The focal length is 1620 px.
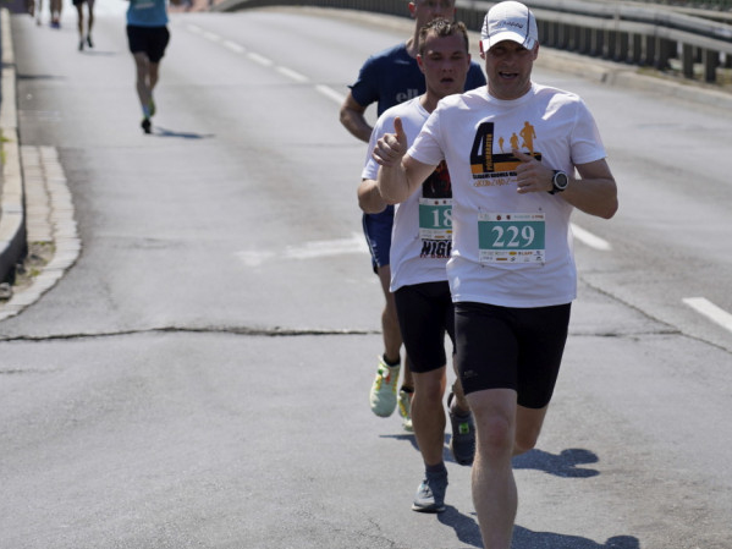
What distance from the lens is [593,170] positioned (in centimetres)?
544

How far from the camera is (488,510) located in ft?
17.1

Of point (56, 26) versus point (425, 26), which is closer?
point (425, 26)

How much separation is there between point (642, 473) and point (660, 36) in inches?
800

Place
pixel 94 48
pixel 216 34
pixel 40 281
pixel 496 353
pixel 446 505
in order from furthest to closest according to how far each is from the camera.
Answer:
pixel 216 34, pixel 94 48, pixel 40 281, pixel 446 505, pixel 496 353

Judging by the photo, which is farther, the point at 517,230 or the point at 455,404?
the point at 455,404

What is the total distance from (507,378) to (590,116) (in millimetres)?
1002

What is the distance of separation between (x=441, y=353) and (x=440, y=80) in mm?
1062

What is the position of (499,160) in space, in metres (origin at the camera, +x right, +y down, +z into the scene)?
(0.45, -0.38, 5.45)

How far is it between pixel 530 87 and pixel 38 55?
26086 mm

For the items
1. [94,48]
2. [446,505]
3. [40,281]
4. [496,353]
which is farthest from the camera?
[94,48]

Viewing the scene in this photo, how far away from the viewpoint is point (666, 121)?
21.4 meters

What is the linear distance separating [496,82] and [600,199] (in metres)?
0.54

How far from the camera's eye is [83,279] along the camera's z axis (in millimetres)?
11612

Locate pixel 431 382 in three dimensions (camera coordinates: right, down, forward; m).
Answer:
(0.26, 0.42, 6.31)

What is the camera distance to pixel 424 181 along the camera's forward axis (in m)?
6.20

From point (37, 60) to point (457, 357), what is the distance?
82.5 feet

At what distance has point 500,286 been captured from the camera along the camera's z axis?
5.44m

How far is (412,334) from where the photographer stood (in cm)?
630

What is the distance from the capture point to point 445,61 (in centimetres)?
625

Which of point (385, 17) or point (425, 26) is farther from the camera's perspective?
point (385, 17)

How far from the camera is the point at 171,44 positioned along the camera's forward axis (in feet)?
114

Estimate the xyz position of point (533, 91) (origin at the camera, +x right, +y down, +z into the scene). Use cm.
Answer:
(58, -63, 560)
